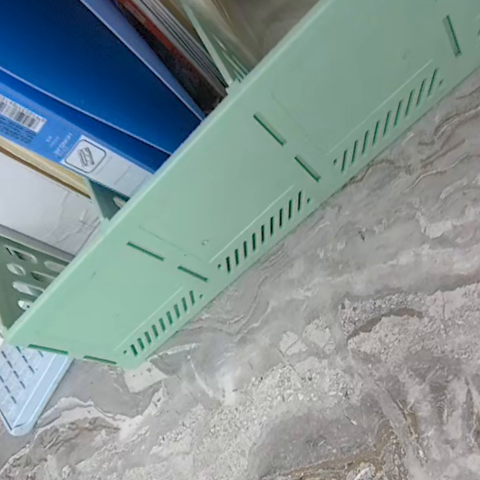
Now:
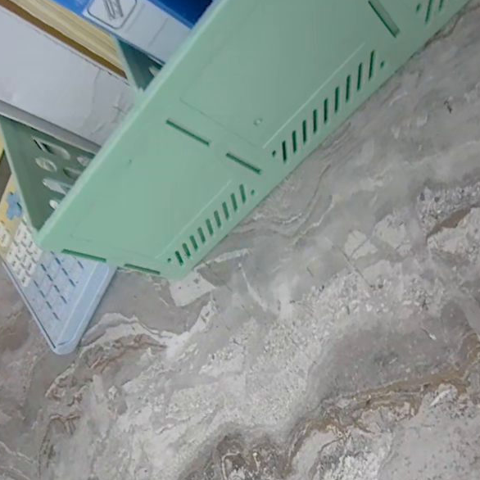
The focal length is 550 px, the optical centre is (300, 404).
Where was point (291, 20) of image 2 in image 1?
[232, 171]
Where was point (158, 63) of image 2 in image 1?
[122, 197]
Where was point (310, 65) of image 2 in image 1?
[249, 202]
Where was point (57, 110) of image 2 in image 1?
[28, 222]
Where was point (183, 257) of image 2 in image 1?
[137, 349]
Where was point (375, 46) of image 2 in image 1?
[302, 187]
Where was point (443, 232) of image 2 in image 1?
[360, 335]
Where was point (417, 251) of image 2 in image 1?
[339, 350]
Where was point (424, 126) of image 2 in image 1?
[344, 250]
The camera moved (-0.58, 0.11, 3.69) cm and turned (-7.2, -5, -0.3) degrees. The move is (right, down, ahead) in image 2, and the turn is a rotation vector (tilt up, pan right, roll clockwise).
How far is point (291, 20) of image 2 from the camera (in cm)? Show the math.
In image 1: (232, 171)
Lens distortion: small, but non-square pixels can throw off triangulation
Depth by eye ≈ 20.0 cm
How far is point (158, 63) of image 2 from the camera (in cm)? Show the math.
In image 1: (122, 197)
Lens distortion: small, but non-square pixels can throw off triangulation
Depth by eye ≈ 22.8 cm
